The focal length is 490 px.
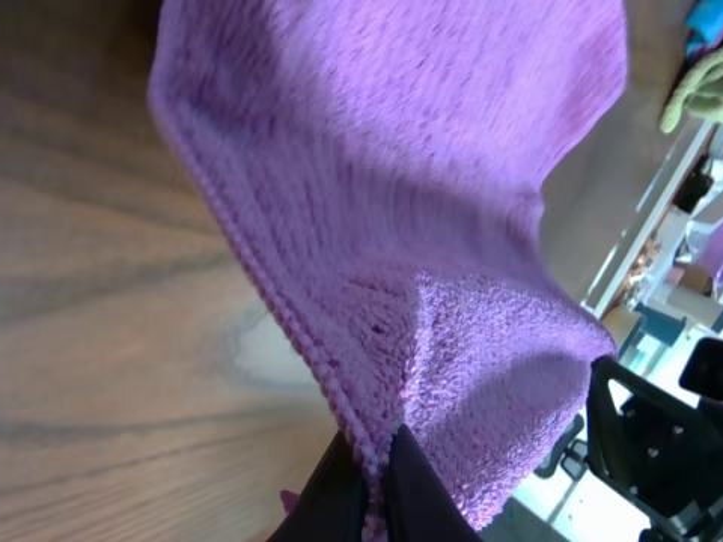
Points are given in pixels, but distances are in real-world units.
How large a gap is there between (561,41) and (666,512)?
26.9cm

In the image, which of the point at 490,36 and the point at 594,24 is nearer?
the point at 490,36

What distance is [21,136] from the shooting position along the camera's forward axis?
100 mm

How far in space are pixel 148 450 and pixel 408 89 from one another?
0.544 feet

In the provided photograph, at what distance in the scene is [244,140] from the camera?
137mm

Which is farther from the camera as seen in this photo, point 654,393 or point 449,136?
point 654,393

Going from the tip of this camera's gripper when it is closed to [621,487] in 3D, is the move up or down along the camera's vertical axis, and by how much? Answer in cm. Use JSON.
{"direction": "down", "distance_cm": 9.8}

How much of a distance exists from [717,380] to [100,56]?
38.4 centimetres

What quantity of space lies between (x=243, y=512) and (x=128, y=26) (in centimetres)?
24.0

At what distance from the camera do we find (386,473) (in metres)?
0.072

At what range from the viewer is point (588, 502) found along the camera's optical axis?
3.114m

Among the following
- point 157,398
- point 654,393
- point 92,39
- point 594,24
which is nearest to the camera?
point 92,39

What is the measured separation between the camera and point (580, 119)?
1.042 feet

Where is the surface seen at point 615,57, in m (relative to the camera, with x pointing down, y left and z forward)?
(-0.131, -0.156, 0.298)

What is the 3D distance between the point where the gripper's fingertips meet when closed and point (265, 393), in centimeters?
13.3

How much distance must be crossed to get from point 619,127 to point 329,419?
1.291ft

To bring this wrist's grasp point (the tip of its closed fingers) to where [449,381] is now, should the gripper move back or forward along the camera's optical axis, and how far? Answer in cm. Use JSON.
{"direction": "forward", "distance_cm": 7.4}

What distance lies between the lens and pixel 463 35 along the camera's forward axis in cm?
19.5

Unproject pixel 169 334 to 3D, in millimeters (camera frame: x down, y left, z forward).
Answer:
(21, 62, 158)

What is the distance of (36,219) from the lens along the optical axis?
0.362 feet

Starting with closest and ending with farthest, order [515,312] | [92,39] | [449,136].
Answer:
[92,39]
[515,312]
[449,136]

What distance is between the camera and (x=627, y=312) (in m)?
1.135

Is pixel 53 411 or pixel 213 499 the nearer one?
pixel 53 411

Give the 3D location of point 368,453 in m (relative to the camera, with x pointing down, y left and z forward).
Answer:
(0.028, -0.001, 0.076)

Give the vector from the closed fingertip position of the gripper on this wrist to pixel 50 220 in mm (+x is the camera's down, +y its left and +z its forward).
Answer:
(-46, 72, 18)

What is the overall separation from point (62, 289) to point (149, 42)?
0.210 ft

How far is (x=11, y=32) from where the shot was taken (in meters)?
0.091
